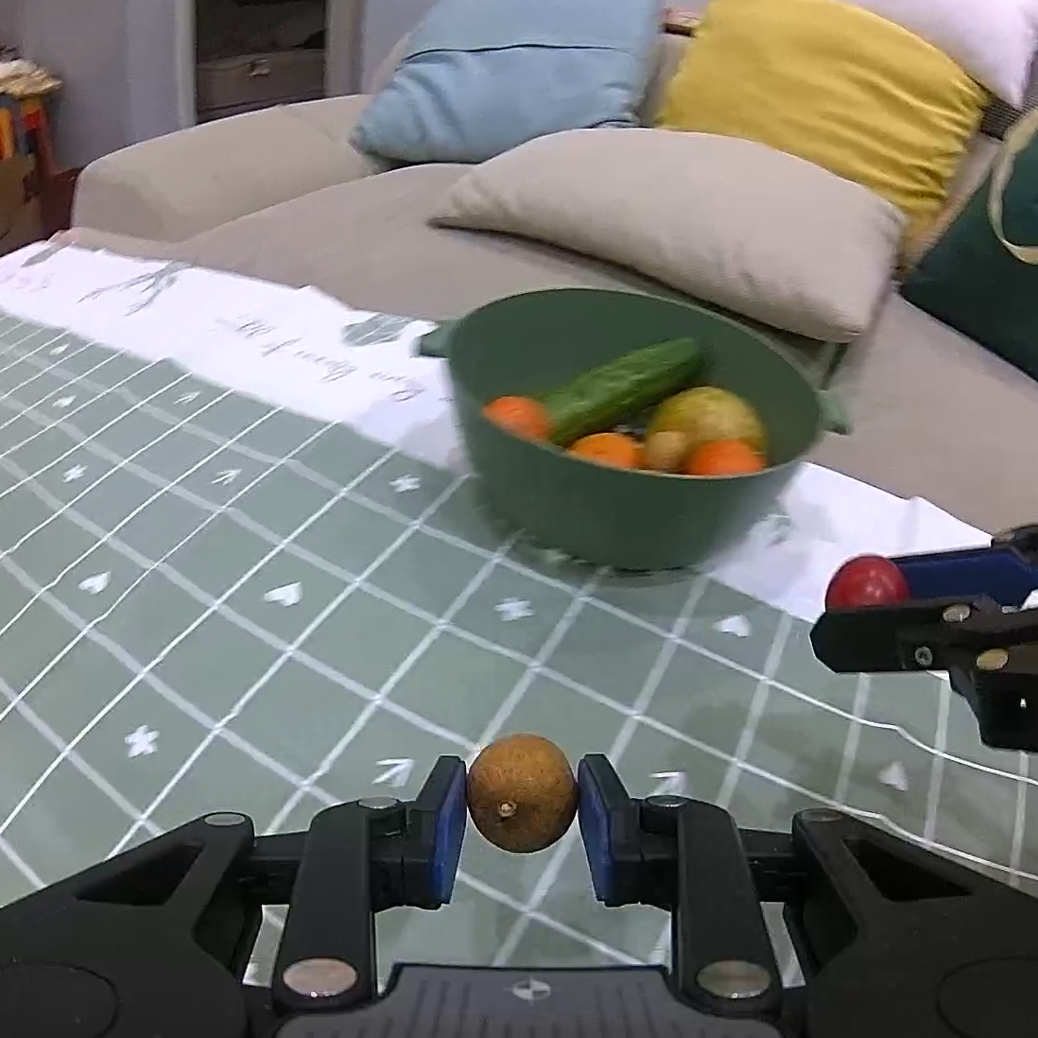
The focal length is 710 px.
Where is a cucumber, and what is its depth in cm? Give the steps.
Location: (638, 381)
Edges: (611, 361), (634, 413)
Span in the image = sqrt((634 - 611)**2 + (413 - 361)**2) = 57 px
True span ~ 3.2 cm
Distance = focal length * true span / span in the image = 710 * 3.2 / 57 = 39.9 cm
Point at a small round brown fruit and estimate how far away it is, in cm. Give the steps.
Location: (523, 794)
Edges: (512, 735), (531, 851)
Span in the image = sqrt((531 - 512)**2 + (851 - 735)**2) = 118 px
True span ~ 2.5 cm
Distance = focal length * true span / span in the image = 710 * 2.5 / 118 = 15.0 cm
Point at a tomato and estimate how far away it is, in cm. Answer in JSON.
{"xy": [864, 581], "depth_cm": 17.9}
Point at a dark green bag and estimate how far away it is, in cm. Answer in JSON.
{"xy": [1022, 274], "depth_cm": 52.8}
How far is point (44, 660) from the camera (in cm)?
27.3
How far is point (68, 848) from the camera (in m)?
0.218
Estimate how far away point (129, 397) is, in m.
0.424
